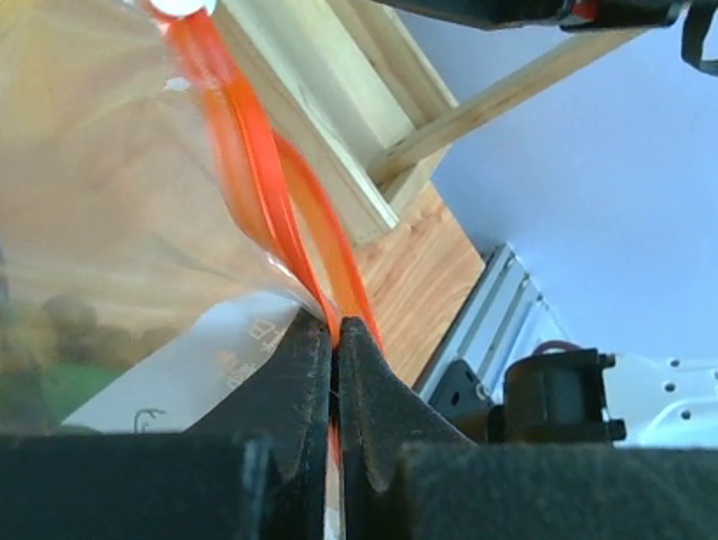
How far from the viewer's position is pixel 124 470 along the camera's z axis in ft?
0.110

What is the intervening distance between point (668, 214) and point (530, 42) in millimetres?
221

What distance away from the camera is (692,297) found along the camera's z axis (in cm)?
72.5

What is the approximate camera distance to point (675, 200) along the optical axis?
26.72 inches

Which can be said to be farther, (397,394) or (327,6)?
(327,6)

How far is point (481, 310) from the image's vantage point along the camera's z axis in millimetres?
672

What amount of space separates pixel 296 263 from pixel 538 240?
669 millimetres

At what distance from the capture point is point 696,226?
68.4 centimetres

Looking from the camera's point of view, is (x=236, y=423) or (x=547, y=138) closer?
(x=236, y=423)

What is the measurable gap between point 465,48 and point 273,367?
2.041 ft

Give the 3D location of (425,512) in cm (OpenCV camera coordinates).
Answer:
(0.3, 1.2, 3.4)

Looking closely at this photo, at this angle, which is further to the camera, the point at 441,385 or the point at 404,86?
the point at 404,86

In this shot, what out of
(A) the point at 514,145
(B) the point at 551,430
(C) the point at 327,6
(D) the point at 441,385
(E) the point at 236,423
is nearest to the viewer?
(E) the point at 236,423

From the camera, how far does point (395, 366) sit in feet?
1.775

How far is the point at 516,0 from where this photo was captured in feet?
0.647

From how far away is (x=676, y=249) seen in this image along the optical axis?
0.705 m

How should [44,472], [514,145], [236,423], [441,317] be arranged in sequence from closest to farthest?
[44,472]
[236,423]
[441,317]
[514,145]

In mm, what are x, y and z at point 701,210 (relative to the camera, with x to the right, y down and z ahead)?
(335, -58, 674)

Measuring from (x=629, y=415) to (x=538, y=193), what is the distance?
1.176ft

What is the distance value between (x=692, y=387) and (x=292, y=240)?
36.1 centimetres

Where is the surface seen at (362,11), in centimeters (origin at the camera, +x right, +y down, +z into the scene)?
(0.3, -25.3, 65.8)

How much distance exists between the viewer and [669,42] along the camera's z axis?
60.3cm

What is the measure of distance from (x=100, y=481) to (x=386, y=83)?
68.0 cm
